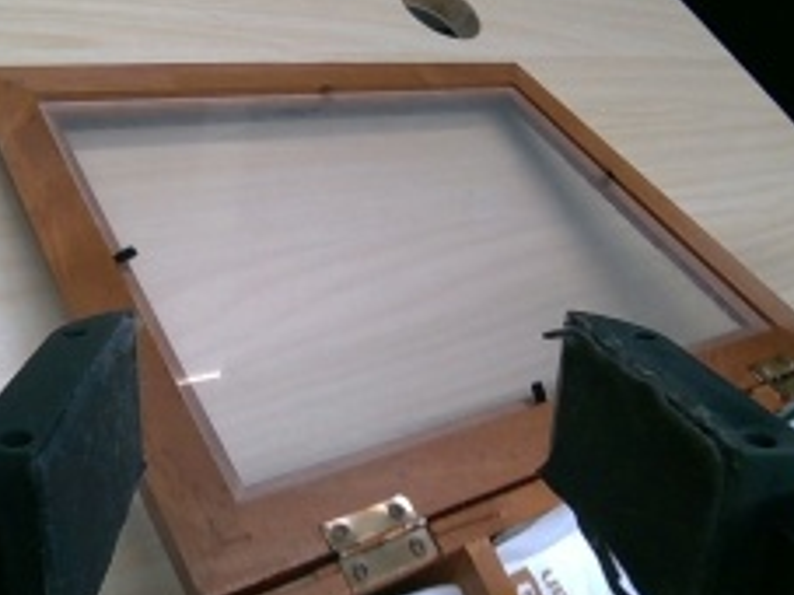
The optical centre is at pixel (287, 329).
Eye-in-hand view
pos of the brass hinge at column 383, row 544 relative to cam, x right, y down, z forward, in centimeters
2.1, 4.7, 16.8

